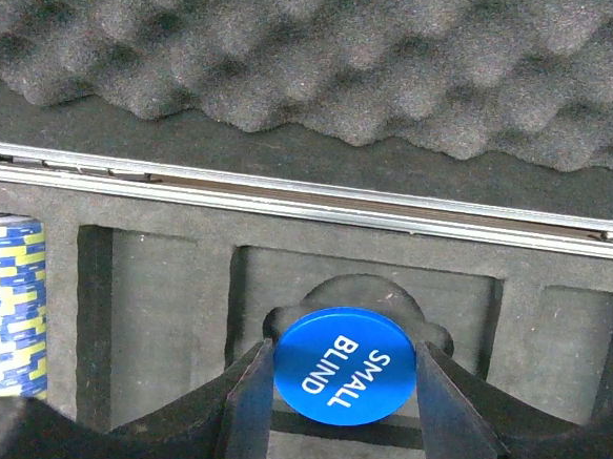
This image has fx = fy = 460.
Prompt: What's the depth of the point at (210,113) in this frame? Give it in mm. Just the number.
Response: 146

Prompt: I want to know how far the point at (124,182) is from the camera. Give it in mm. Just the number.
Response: 153

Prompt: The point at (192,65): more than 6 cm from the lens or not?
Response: yep

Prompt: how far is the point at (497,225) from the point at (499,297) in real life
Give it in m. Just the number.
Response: 0.025

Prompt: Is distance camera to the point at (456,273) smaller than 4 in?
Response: nope

